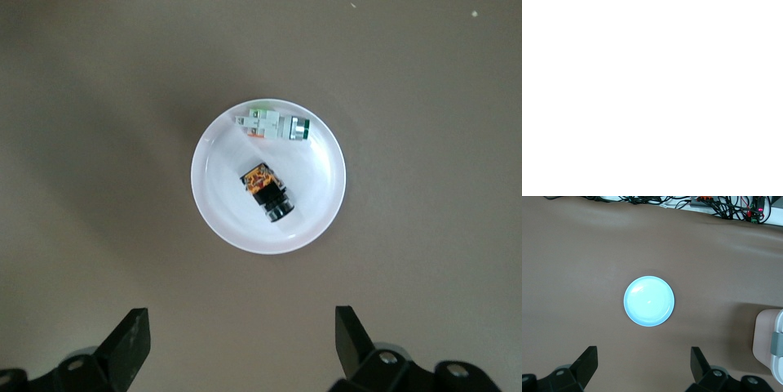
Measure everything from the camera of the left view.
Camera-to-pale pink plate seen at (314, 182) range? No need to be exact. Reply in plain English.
I'd estimate 38 centimetres.
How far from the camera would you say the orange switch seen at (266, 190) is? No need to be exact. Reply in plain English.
36 centimetres or so.
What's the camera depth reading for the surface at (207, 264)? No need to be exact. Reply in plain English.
42 centimetres from the camera.
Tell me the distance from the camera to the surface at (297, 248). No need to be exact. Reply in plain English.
40 centimetres or so.
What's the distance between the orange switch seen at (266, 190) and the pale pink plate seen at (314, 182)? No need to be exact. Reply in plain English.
Estimated: 6 centimetres.
